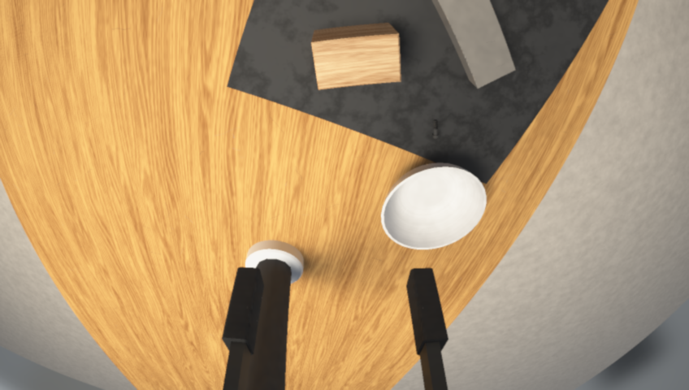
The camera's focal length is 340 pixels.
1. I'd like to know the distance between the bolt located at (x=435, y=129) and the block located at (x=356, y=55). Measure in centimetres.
About 14.9 centimetres apart.
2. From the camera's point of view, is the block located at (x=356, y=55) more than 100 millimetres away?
yes
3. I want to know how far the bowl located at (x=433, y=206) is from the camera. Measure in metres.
Depth: 0.454 metres.
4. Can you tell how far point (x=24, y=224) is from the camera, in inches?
It's roughly 18.1 inches from the lens.
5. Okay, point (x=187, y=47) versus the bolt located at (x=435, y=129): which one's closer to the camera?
Point (x=187, y=47) is closer.
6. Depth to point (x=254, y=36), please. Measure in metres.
Estimated at 0.307 metres.
